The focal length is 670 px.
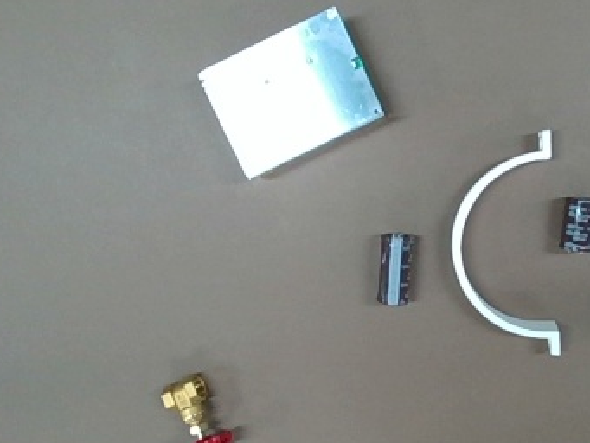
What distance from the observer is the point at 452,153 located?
59.2 centimetres

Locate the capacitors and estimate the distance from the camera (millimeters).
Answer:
(397, 269), 581 millimeters

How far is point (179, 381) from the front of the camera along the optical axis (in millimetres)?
659

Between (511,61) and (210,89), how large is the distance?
26.1cm

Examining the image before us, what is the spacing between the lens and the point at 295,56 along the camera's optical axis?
0.571m

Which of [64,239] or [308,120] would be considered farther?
[64,239]

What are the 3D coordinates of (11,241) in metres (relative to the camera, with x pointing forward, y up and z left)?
(0.678, -0.020, 0.265)

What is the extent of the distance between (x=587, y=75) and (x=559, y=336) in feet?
0.763

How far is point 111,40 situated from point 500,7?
35.0 cm

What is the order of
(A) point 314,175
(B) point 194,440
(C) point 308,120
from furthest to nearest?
(B) point 194,440, (A) point 314,175, (C) point 308,120

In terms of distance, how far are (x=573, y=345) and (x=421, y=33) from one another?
0.315 m

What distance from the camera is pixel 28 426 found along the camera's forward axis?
2.281 ft

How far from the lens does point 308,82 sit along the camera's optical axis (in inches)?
22.52

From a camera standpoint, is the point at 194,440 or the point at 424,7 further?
the point at 194,440

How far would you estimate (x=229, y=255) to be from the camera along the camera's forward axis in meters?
0.640

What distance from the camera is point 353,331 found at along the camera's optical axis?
625 millimetres

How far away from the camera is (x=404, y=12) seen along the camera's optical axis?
589 mm

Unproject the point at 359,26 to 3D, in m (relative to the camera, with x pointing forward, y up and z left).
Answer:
(0.597, 0.172, -0.058)
